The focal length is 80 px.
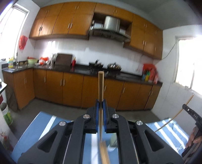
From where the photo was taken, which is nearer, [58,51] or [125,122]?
[125,122]

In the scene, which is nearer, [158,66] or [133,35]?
[133,35]

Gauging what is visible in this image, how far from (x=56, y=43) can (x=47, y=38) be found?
0.332m

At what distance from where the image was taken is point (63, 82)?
1.285m

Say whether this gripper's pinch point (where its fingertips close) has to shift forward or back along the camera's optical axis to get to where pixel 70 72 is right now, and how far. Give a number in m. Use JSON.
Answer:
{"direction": "forward", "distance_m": 1.119}

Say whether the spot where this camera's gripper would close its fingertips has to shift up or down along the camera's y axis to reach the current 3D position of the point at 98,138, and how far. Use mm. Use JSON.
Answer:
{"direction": "down", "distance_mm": 265}

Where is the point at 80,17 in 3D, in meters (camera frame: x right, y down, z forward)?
(-0.422, -1.338, 1.136)

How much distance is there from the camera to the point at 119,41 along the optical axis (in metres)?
1.667

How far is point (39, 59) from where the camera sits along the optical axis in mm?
1454

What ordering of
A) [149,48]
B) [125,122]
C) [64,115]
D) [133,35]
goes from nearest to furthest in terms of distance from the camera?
[125,122], [64,115], [133,35], [149,48]

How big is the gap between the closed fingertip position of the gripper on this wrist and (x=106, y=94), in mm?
1337

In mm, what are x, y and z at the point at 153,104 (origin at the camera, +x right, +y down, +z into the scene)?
(1434, 614, 1717)

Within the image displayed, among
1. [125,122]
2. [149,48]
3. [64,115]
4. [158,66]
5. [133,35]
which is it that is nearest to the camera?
[125,122]

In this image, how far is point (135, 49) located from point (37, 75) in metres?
2.229

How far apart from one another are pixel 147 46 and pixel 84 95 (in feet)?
5.933

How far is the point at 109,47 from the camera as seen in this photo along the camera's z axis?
68.71 inches

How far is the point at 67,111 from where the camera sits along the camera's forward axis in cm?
130.8

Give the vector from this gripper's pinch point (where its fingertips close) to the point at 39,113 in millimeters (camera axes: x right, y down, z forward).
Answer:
(-414, 174, 242)

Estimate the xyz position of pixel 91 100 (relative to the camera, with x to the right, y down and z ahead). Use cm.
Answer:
(-17.8, 33.1, 144.2)

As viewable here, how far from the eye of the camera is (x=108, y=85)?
4.592 feet

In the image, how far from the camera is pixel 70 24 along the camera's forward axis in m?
1.160

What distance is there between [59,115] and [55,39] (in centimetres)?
178.5

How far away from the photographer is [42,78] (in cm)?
120.2

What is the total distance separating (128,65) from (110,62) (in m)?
0.509

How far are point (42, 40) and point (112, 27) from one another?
185.4cm

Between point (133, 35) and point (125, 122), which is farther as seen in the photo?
point (133, 35)

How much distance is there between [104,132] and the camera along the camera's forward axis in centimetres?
38.7
